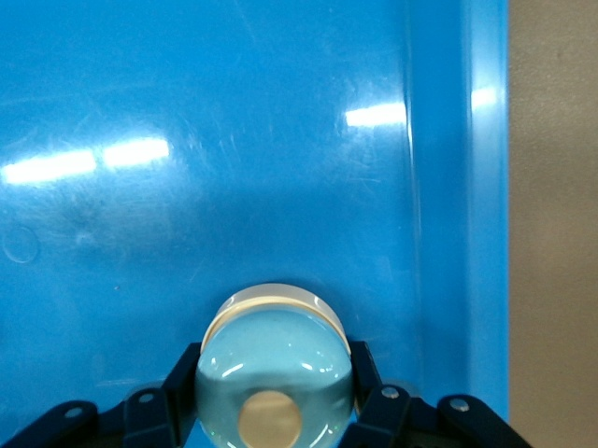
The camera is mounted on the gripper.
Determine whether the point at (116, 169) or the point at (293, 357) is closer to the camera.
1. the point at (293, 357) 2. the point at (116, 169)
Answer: 1.
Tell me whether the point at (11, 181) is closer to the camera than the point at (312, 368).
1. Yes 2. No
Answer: 2.
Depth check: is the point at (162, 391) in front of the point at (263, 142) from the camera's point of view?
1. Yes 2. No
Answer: 1.
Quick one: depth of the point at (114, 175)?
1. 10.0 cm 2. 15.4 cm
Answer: 2.
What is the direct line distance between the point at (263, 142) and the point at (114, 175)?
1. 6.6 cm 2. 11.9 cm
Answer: 1.
